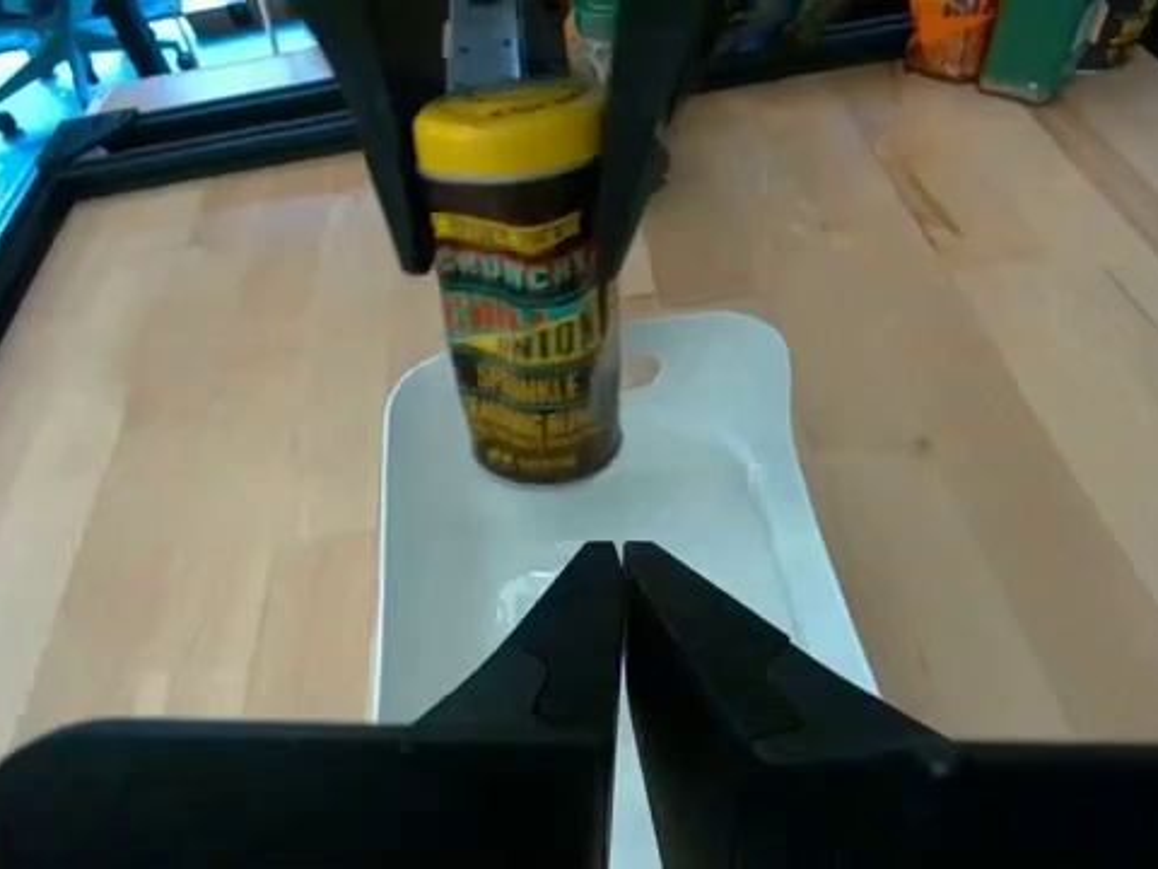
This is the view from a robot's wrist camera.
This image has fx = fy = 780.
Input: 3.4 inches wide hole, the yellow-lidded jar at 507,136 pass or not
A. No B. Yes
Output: B.
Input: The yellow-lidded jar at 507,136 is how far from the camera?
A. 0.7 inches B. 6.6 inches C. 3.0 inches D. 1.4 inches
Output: B.
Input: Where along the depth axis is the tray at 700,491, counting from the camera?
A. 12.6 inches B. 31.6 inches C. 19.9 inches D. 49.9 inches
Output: A.
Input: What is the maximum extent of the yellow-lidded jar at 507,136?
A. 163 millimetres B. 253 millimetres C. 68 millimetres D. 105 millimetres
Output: D.
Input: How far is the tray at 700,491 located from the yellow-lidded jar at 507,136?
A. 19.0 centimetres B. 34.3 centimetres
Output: A.
